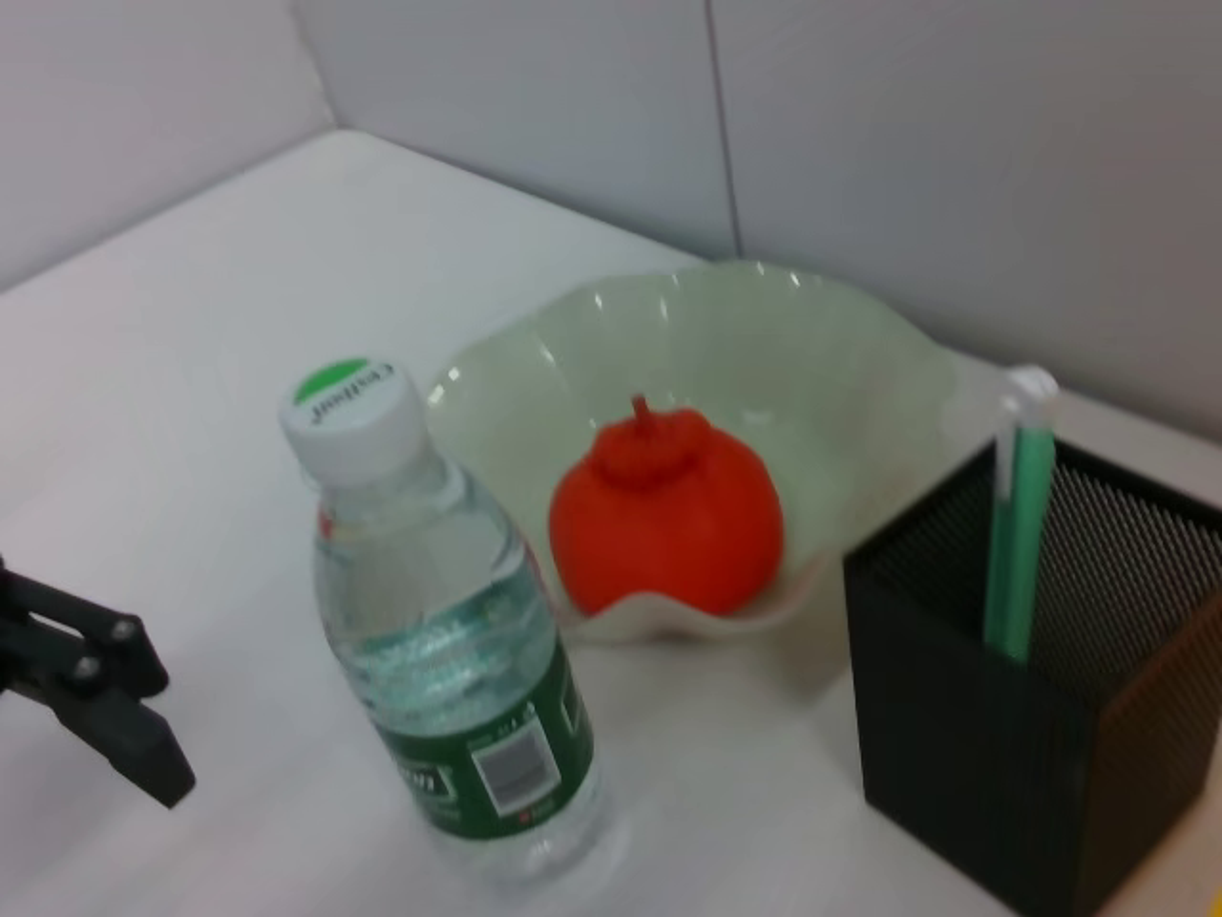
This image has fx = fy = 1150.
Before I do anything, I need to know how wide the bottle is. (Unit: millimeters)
Approximately 58mm.
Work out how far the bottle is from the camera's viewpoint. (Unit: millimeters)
Estimated at 298mm.
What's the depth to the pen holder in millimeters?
277mm.
